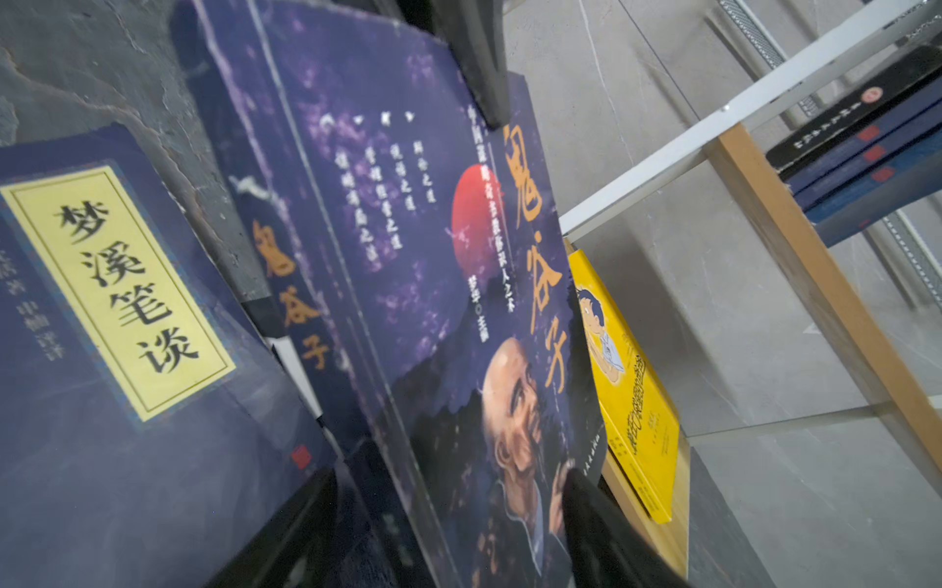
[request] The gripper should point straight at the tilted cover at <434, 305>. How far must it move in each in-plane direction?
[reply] 0.5 cm left, then 5.4 cm up
